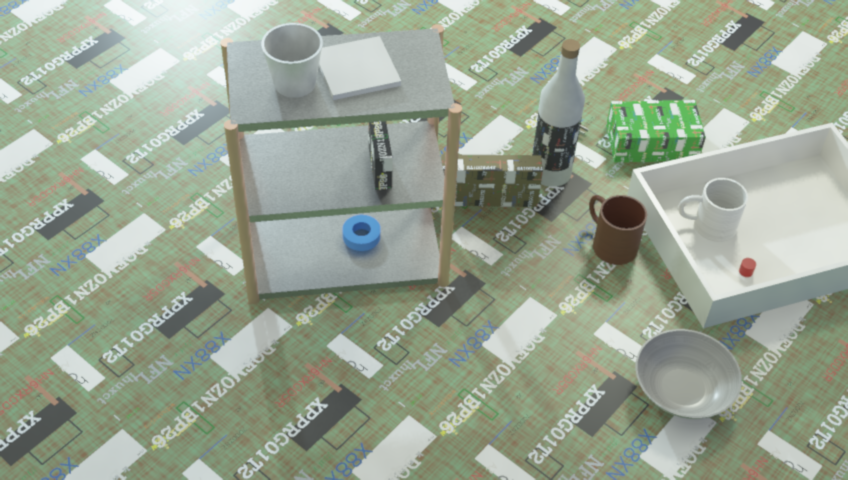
Do you think the cup at <293, 49> or the mug at <717, 209> is closer to the camera? Reply in plain English.

The cup is nearer the lens.

If you measured straight from point <595, 182> to point <608, 245> with a ruler, what would you get? Reply in plain English.

Looks like 0.19 metres.

Range to the tile at <357, 68>? Reply in plain English.

It's roughly 1.73 metres from the lens.

Out of point <696, 183> and point <367, 48>, which one is the farther away? Reply in plain English.

I'd go with point <696, 183>.

Camera distance of point <608, 245>? Reply in plain English.

The depth is 2.02 metres.

